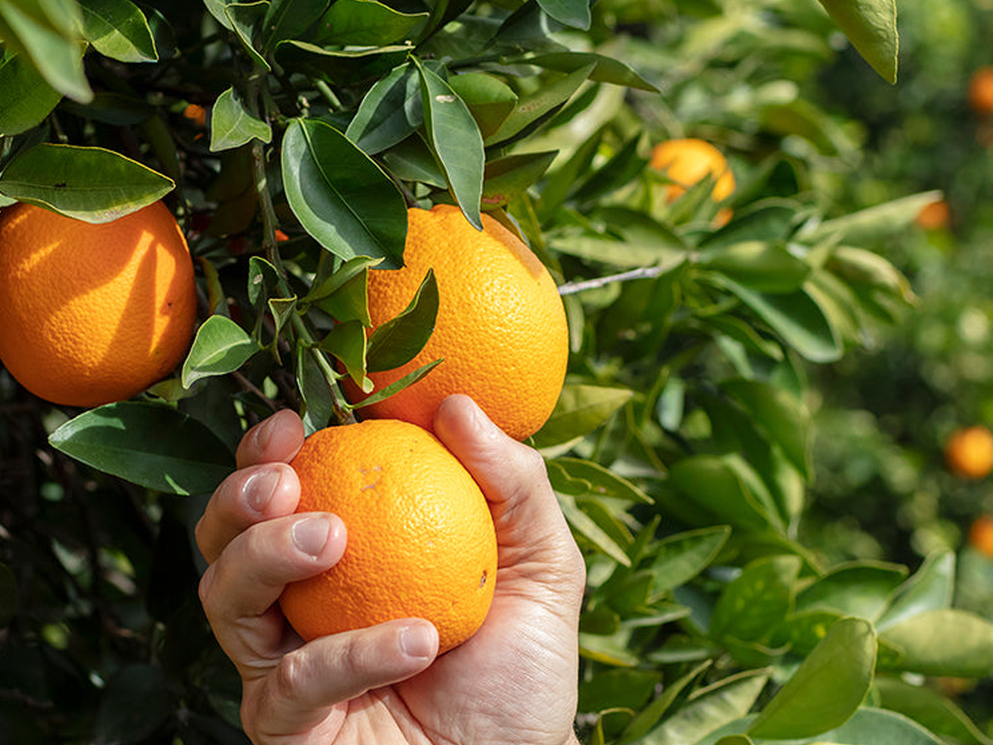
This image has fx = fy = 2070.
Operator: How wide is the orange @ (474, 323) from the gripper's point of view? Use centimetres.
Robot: 8.4 centimeters
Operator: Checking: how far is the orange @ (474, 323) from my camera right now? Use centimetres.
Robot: 74.8 centimeters
